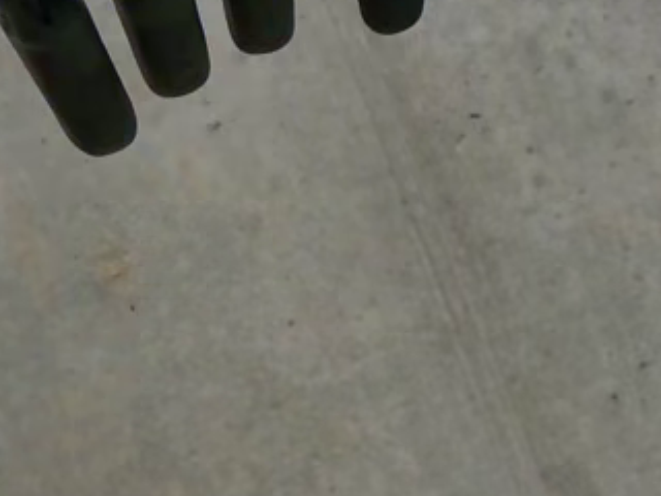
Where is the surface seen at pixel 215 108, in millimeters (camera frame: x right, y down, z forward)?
(-91, -112, 679)

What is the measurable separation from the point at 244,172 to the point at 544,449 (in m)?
0.34

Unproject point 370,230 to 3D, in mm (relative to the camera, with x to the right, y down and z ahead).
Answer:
(34, -14, 678)

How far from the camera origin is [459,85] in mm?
707

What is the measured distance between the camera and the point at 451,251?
68.3 cm

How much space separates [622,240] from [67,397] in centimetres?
48.0

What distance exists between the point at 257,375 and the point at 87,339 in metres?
0.13

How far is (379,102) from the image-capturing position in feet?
2.28

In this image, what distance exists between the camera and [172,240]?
65.8cm

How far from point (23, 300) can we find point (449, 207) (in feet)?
1.13

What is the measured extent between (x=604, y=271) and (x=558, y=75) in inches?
7.07

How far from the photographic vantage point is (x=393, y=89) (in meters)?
0.70

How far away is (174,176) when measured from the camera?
0.67m

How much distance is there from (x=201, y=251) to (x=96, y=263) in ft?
0.26

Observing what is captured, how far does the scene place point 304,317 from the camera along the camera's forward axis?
66.1 cm

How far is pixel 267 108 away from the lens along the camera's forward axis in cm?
68.4

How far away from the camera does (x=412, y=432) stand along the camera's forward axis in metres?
0.66

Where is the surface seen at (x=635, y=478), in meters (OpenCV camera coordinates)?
(0.264, 0.200, 0.672)
